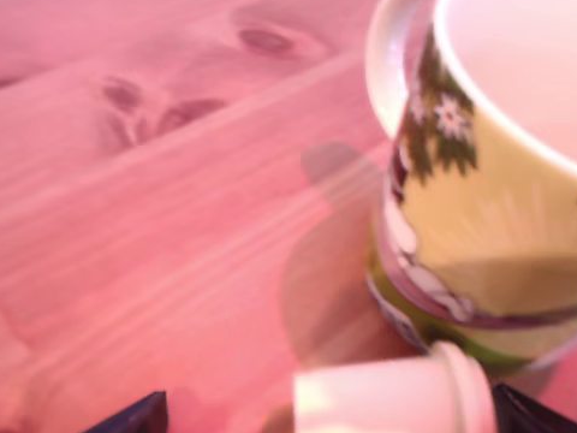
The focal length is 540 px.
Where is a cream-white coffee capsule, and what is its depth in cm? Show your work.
Position in the image: (397, 425)
Endpoints: (295, 426), (495, 426)
Apparent span = 495 - 295 = 200 px
True span ≈ 4.3 cm
Depth = focal length * true span / apparent span = 540 * 4.3 / 200 = 11.6 cm
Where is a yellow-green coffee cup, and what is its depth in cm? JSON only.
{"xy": [517, 196], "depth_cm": 10.1}
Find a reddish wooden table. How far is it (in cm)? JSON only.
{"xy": [131, 207], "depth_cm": 17.0}
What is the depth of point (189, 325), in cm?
15.2
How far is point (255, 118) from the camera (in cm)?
20.1
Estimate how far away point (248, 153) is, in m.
0.191
